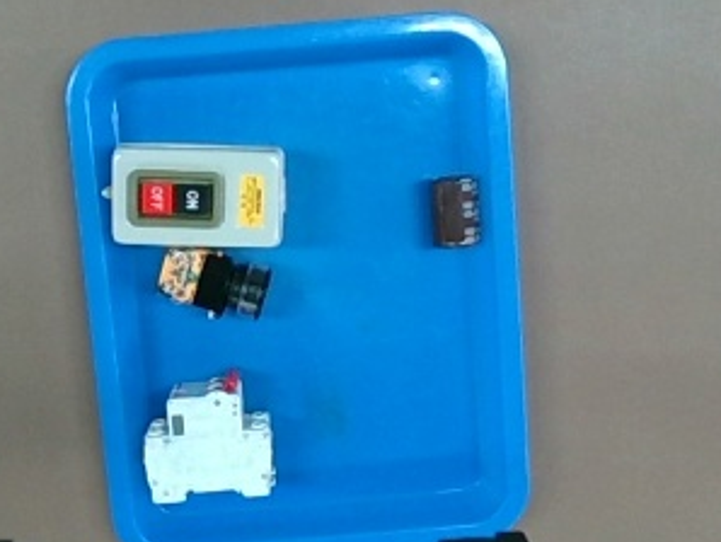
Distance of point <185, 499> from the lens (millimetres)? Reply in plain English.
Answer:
The z-distance from the camera to point <185, 499> is 605 mm.
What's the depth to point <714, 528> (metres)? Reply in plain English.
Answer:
Along the camera's viewing axis, point <714, 528> is 0.654 m out.
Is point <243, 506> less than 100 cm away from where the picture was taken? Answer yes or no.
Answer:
Yes
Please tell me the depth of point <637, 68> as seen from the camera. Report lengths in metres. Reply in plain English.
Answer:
In camera coordinates, point <637, 68> has a depth of 0.596 m.
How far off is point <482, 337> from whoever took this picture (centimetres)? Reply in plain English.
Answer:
In camera coordinates, point <482, 337> has a depth of 60.7 cm.
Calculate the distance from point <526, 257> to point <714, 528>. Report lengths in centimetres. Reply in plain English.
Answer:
The estimated distance from point <714, 528> to point <526, 257> is 22.8 cm.
